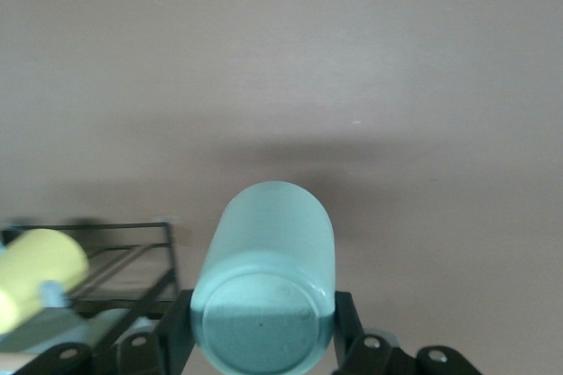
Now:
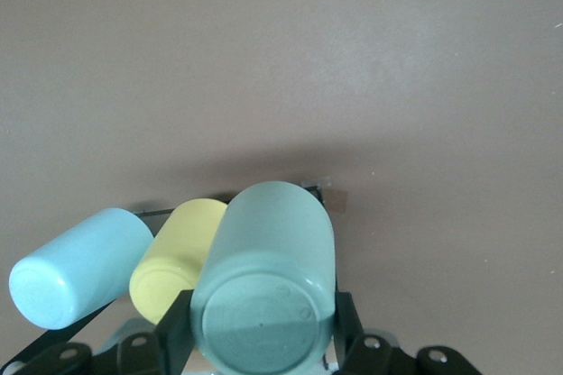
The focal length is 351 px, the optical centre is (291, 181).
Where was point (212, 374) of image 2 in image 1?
hidden
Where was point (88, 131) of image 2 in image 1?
out of view
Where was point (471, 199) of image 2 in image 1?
hidden
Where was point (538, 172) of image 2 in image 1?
[342, 236]
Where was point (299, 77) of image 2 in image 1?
[157, 136]
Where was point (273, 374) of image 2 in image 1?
moved
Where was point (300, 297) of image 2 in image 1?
moved
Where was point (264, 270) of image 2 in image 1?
moved
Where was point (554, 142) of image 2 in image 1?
[354, 214]
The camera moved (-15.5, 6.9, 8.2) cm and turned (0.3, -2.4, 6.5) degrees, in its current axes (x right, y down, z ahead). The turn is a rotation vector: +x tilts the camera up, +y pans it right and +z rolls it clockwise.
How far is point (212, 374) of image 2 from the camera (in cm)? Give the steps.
In image 1: hidden, so can't triangulate
Depth by eye ≈ 26.6 cm
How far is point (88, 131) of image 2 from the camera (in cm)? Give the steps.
In image 1: out of view, so can't triangulate
Depth by eye ≈ 37.7 cm
